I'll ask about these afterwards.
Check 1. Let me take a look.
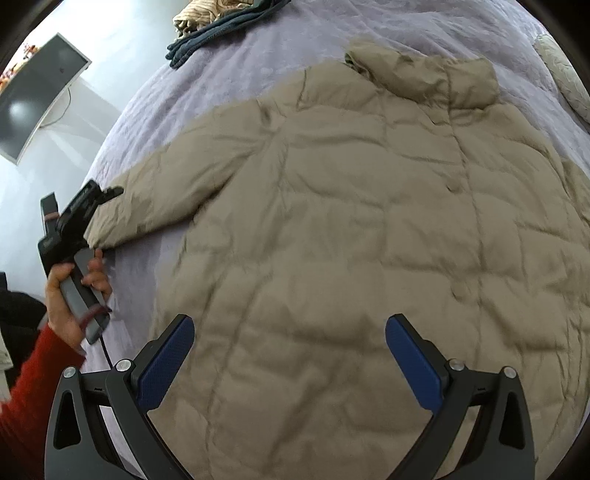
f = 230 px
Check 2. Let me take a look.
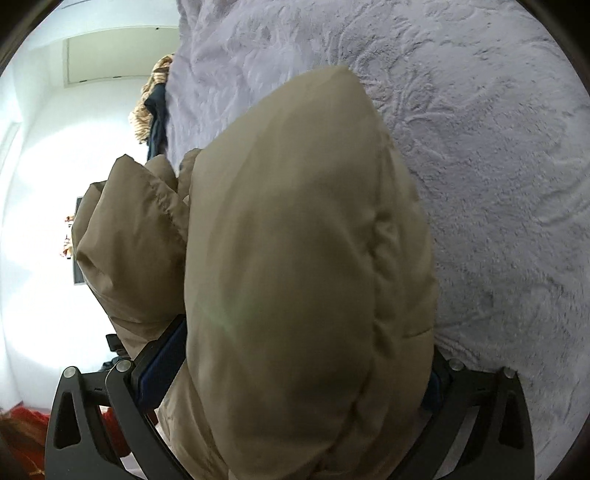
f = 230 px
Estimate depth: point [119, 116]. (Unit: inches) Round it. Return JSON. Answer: {"result_in": 61}
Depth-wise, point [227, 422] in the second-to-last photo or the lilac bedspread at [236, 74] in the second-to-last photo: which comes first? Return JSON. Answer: {"result": "point [227, 422] in the second-to-last photo"}
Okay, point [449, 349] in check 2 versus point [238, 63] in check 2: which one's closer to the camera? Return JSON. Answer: {"result": "point [449, 349] in check 2"}
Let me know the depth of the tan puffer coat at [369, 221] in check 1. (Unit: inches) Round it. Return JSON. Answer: {"result_in": 7}
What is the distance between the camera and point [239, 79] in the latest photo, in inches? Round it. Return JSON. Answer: {"result_in": 9}
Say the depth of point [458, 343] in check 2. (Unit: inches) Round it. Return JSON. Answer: {"result_in": 3}
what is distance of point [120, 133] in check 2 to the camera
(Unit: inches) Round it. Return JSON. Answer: {"result_in": 61}
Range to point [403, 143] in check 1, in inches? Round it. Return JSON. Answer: {"result_in": 8}
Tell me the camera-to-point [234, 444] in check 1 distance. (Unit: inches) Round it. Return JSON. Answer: {"result_in": 5}
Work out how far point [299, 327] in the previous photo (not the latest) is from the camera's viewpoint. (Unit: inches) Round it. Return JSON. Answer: {"result_in": 6}
